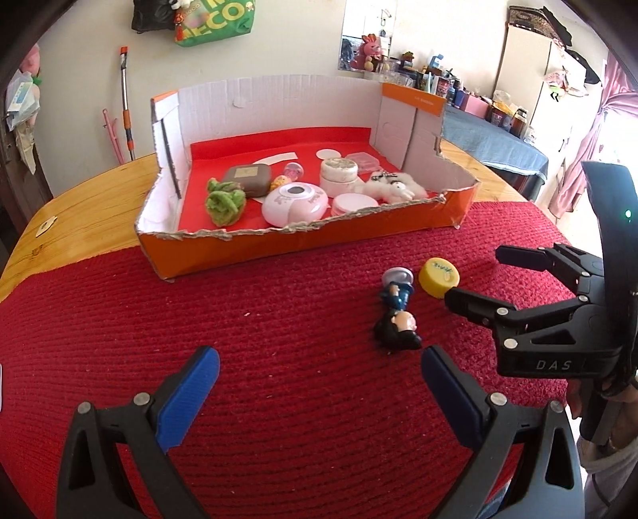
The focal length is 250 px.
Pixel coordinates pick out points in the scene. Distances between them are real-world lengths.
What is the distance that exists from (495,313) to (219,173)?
0.29 m

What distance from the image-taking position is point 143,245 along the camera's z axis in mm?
122

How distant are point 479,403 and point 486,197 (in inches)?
13.59

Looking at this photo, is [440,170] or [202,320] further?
[440,170]

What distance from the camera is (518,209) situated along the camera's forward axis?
281 millimetres

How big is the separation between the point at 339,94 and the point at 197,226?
25.4 cm

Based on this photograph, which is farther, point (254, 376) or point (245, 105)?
point (245, 105)

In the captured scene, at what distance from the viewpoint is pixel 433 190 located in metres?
0.24

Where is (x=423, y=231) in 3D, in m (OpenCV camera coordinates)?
(0.095, -0.041, 0.206)

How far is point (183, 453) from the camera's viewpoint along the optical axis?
0.09 meters

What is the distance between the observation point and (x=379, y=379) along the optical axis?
12.2 centimetres

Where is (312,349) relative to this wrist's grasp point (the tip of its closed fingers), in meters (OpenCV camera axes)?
(-0.003, 0.005, 0.001)

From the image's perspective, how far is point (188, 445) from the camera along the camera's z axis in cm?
8.9

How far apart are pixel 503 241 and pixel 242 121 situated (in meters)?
0.34

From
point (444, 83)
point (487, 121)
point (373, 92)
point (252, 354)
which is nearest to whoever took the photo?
point (252, 354)

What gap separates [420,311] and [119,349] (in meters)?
0.20

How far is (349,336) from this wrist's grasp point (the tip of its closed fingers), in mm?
19

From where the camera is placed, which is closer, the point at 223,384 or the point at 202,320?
the point at 223,384

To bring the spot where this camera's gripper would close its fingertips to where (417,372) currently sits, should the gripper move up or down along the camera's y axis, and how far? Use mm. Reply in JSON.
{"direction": "down", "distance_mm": 20}

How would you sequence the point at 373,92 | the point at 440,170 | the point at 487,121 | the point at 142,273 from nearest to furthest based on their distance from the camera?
1. the point at 142,273
2. the point at 440,170
3. the point at 373,92
4. the point at 487,121

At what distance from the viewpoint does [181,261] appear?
139mm

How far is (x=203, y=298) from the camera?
0.480ft

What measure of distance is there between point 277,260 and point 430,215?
0.418 feet

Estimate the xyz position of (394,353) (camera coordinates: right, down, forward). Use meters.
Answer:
(0.043, 0.044, 0.132)

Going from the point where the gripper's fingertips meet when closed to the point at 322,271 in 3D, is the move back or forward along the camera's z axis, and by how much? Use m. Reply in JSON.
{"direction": "forward", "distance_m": 0.037}

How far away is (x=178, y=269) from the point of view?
0.14 metres

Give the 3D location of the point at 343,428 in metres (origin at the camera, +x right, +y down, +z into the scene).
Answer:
(0.012, 0.075, 0.104)
